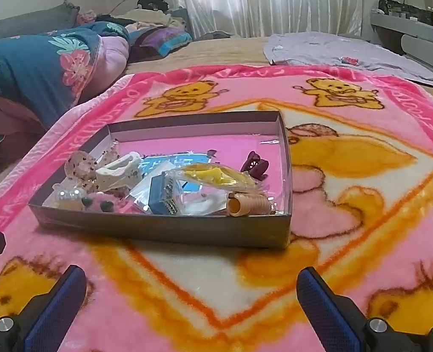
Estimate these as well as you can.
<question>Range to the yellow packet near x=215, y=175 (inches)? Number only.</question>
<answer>9</answer>
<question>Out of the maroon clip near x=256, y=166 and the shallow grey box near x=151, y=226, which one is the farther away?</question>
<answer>maroon clip</answer>
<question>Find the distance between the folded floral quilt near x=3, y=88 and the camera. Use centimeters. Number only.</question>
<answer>42</answer>
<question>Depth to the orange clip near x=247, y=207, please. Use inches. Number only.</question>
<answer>8</answer>
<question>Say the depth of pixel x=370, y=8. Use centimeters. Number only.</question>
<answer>204</answer>
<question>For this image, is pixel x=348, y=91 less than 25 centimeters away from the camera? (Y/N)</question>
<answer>N</answer>
